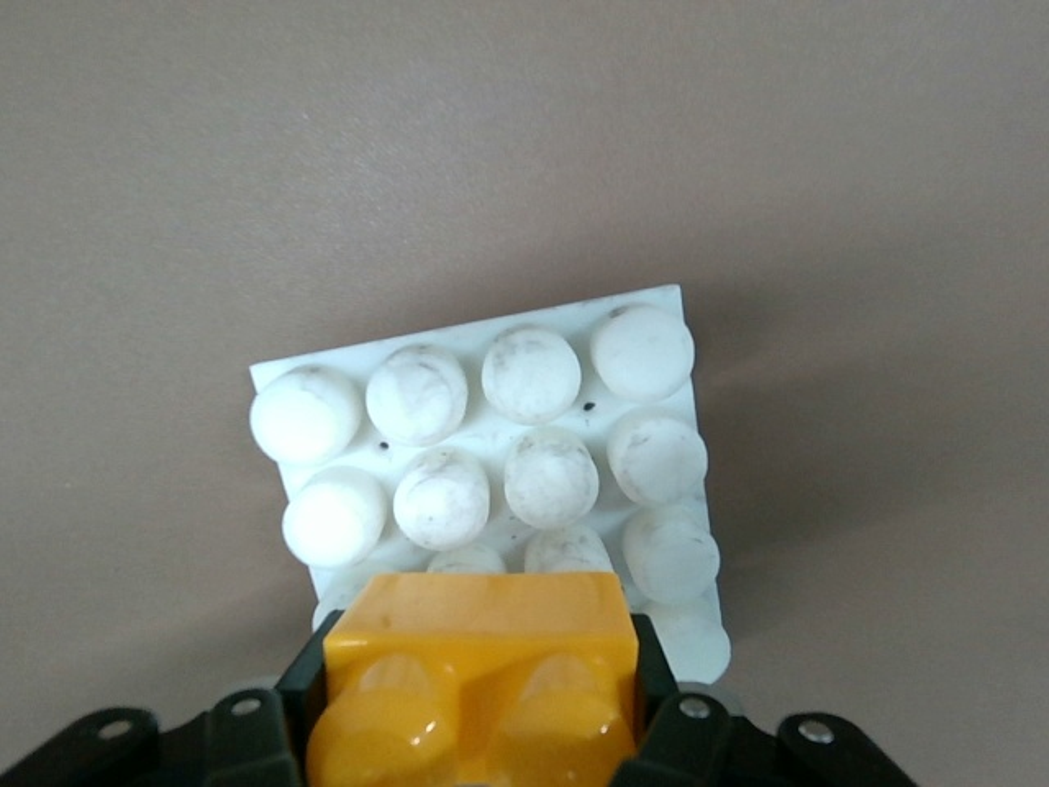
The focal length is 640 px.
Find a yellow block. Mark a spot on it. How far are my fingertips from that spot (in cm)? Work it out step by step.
Where the fingertips would meet: at (489, 640), depth ~ 16.4 cm
Yellow block: at (471, 679), depth ~ 11.7 cm
Ahead = object depth - fingertip depth = 11.7 - 16.4 = -4.7 cm
Right of the fingertips ~ 0.0 cm
Down from the fingertips ~ -1.1 cm
Distance = sqrt(ahead**2 + right**2 + down**2) = sqrt((-4.7)**2 + 0.0**2 + (-1.1)**2) = 4.8 cm
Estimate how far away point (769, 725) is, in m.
0.236
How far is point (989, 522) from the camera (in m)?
0.223
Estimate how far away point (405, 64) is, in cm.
17.7
